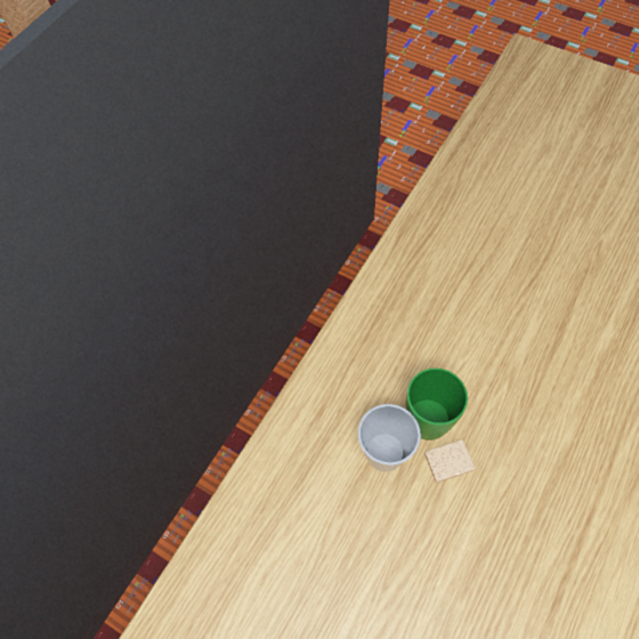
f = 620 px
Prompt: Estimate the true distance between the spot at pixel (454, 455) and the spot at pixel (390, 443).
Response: Approximately 0.09 metres

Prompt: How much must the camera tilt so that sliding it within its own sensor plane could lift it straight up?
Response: Approximately 63°

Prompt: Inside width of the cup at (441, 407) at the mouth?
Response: Approximately 0.08 metres

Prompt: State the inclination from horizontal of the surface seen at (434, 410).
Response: Approximately 1°

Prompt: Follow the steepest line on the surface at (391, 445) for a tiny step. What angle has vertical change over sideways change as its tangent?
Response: Approximately 1°

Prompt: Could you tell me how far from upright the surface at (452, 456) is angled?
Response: Approximately 90°

